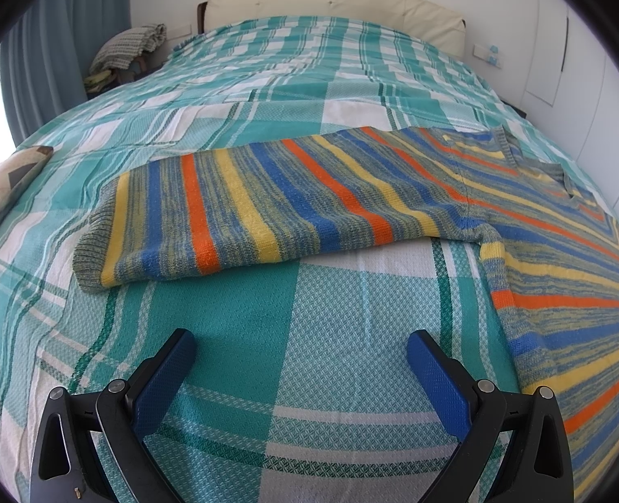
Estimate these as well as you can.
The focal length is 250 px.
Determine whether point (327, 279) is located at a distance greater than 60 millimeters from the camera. yes
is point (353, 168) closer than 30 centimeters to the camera yes
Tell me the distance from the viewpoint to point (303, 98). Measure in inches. 10.5 inches
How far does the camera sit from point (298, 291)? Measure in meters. 0.109 meters
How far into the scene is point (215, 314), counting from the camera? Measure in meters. 0.099 meters
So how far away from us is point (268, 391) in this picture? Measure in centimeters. 8.2 centimeters
